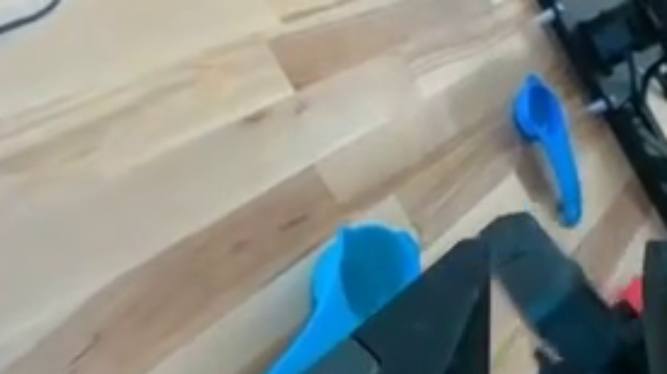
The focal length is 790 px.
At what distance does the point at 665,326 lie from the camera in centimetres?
8.9

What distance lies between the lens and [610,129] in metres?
0.780

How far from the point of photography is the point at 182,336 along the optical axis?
40.3cm

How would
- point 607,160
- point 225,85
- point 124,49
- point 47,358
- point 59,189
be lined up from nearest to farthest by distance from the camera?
point 47,358 → point 59,189 → point 124,49 → point 225,85 → point 607,160

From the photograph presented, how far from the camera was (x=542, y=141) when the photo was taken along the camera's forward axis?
652 mm

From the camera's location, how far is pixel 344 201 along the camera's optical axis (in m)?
0.501

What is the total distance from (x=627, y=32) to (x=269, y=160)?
444 mm

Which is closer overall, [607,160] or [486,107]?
[486,107]

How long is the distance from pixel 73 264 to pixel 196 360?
73mm

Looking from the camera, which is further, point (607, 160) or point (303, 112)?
point (607, 160)

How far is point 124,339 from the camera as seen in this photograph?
385 mm

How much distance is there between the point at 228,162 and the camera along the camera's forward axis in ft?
1.497

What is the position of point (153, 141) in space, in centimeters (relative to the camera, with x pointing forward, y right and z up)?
(43.1, -8.9, 2.4)

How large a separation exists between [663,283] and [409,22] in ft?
1.790

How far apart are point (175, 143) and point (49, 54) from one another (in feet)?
0.239

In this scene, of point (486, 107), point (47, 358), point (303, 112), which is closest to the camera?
point (47, 358)

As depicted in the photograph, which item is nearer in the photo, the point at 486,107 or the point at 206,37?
the point at 206,37

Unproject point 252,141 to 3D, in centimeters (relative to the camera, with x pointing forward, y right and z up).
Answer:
(47.3, -4.4, 2.7)

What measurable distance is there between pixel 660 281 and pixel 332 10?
1.604ft

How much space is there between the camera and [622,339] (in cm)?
24.0

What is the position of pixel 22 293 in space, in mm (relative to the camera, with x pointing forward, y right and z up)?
(366, -126, -44)

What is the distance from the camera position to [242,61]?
1.604 ft

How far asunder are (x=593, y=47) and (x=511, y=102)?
15.0cm
